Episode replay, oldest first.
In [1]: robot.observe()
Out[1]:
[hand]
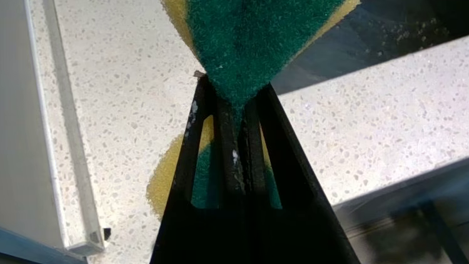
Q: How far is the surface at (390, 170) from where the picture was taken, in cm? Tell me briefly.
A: Maybe 32.2 centimetres.
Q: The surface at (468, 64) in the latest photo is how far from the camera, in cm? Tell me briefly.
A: 35.7 centimetres, roughly.
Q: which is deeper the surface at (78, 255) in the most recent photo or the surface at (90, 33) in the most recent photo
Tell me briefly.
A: The surface at (90, 33) in the most recent photo lies farther out.
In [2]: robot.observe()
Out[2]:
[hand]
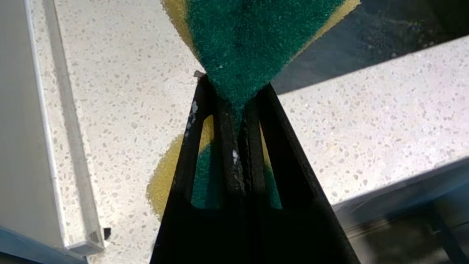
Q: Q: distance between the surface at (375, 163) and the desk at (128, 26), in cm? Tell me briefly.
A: The distance is about 25.0 centimetres.
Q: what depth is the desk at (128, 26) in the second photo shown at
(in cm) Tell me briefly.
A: The depth is 37.8 centimetres.
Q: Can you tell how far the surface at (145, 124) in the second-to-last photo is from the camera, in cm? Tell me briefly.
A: That's 33.7 centimetres.
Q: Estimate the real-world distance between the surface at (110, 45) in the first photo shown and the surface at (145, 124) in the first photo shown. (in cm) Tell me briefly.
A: Roughly 9.1 centimetres in a straight line.
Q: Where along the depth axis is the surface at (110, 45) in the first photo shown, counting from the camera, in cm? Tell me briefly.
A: Around 36.8 centimetres.
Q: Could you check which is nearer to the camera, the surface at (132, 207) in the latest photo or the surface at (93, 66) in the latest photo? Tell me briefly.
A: The closer one is the surface at (132, 207) in the latest photo.
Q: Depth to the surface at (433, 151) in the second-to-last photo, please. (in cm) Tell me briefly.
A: The camera is 32.8 centimetres from the surface at (433, 151) in the second-to-last photo.
